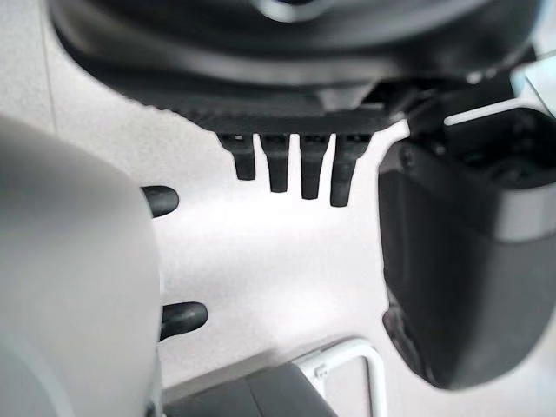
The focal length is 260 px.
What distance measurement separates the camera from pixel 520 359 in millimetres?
104

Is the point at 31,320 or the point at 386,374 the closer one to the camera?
the point at 31,320

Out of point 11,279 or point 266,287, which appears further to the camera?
point 266,287

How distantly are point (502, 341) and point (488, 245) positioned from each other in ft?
0.151

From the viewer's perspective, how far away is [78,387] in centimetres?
11.3

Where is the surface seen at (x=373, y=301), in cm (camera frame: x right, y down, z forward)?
(24.4, 24.7, 77.9)

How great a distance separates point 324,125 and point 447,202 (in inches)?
1.95

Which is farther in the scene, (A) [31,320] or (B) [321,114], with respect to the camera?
(A) [31,320]

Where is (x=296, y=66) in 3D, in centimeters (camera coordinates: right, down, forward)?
(0.1, -2.8, 4.9)

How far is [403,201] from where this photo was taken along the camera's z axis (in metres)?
0.107

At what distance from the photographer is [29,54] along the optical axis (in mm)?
447

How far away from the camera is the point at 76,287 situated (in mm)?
134

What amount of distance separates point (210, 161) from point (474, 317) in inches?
21.99

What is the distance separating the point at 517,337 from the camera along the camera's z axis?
9.8 centimetres

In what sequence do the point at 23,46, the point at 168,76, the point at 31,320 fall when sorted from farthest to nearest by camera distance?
the point at 23,46, the point at 31,320, the point at 168,76

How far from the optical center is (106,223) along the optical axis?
0.574 ft

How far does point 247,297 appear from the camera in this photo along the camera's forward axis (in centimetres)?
63.2

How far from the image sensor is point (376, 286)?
778 millimetres

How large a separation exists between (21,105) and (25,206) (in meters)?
0.488

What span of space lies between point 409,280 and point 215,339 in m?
0.597

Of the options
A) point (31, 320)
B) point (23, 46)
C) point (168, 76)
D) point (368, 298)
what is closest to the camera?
point (168, 76)

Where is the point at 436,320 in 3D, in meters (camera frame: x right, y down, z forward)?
(0.062, 0.044, 0.113)
